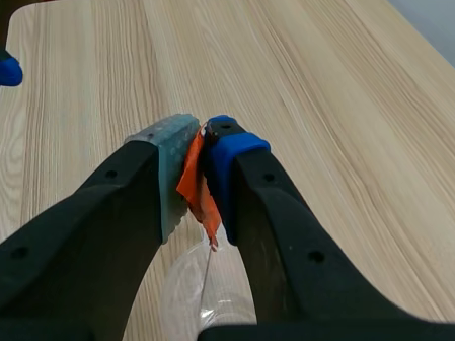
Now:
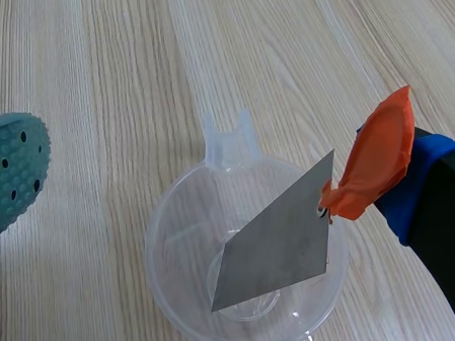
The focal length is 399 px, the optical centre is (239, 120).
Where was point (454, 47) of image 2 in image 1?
[398, 149]
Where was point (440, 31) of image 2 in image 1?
[387, 136]
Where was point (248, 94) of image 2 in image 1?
hidden
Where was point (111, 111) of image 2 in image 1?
hidden
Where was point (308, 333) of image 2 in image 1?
out of view
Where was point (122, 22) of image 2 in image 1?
[133, 128]
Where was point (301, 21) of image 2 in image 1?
[277, 128]
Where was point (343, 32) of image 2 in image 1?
[310, 138]
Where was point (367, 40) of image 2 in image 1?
[329, 143]
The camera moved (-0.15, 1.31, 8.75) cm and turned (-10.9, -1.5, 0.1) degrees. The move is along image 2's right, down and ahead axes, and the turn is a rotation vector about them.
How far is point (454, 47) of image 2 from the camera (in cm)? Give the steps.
Same point in image 1: (398, 149)
Lens distortion: small
With the camera's turn undone = (398, 149) rotated by (10.9, 1.5, -0.1) degrees = (411, 72)
Shift in x = 411 - 454 = -43 px
Pixels from centre = 411 - 239 = 172 px
Depth = (focal length · move right - pixels from centre · move ahead) / shift = (399 · (-0.15) - 172 · 8.75) / (-43) = (-59.85 - 1505) / (-43) = -1564.85 / (-43) = 36.4 cm
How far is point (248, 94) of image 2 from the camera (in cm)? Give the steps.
Same point in image 1: hidden, so can't triangulate
Depth ≈ 32.9 cm
